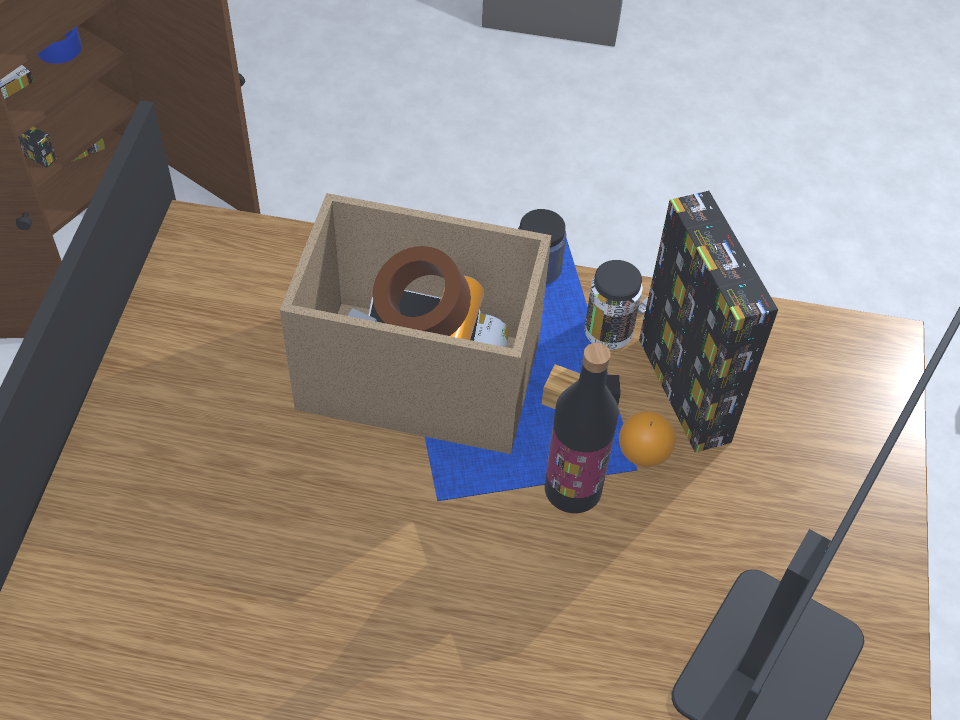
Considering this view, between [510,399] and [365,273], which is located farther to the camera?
[365,273]

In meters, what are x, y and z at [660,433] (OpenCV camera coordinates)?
(0.233, 0.095, 1.693)

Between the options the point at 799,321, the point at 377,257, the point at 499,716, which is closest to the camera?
the point at 499,716

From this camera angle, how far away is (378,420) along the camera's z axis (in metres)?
1.751

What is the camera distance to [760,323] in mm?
1543

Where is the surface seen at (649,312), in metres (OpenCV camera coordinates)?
(0.232, -0.065, 1.795)

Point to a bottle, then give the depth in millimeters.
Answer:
[582, 436], 1546 millimeters

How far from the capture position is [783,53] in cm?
324.2

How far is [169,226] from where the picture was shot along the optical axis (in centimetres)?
196.2

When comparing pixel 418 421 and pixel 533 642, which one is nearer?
pixel 533 642

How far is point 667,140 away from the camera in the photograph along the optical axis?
3.052 m

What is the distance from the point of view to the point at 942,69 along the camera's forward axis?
3226 mm

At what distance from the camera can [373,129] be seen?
9.984 ft

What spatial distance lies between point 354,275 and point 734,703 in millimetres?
758

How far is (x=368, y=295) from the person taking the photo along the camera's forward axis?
1.851 meters

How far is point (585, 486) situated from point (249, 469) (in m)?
0.443

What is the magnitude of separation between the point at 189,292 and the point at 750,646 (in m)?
0.929

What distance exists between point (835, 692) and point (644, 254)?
1435mm
